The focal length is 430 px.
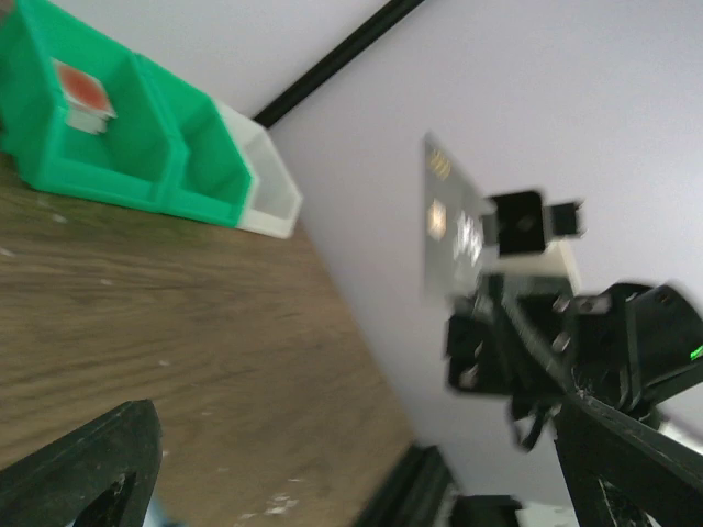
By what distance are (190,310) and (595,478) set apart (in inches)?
16.39

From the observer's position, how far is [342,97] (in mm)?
864

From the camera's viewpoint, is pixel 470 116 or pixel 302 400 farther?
pixel 470 116

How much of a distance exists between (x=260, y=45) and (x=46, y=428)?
0.687 meters

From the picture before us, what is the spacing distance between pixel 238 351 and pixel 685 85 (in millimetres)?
754

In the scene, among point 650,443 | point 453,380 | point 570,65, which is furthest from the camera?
point 570,65

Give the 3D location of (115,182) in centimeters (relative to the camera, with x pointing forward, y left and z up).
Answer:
(38.6, 21.7, 7.6)

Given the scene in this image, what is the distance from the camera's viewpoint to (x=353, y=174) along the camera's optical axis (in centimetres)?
84.7

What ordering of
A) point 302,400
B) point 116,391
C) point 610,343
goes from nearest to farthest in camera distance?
1. point 610,343
2. point 116,391
3. point 302,400

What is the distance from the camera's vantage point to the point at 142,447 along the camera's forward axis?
3.47 inches

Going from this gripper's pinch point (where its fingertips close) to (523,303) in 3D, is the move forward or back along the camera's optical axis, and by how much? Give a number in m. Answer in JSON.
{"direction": "forward", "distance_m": 0.121}

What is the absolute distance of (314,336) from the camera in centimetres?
62.5

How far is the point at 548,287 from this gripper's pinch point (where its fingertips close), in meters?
0.159

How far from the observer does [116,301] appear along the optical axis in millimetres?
368

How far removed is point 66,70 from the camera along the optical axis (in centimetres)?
42.4

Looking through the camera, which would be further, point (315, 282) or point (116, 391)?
point (315, 282)

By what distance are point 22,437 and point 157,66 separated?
0.408 metres

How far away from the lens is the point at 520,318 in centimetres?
18.8

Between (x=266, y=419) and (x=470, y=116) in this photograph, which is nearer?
(x=266, y=419)

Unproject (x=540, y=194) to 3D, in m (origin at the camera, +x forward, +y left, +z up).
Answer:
(0.260, -0.112, 0.044)

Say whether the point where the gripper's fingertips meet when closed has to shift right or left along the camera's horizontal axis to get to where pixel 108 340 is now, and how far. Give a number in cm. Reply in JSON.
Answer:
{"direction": "left", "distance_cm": 19.8}

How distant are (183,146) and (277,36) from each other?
421mm

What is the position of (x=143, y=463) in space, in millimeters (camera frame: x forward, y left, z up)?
(88, 44, -41)

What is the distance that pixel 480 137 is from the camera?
0.760 metres

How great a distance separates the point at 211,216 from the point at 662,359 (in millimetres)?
452

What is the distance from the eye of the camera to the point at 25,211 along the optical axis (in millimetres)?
341

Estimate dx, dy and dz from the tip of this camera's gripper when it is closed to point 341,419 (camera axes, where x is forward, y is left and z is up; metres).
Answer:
(0.468, 0.020, -0.166)
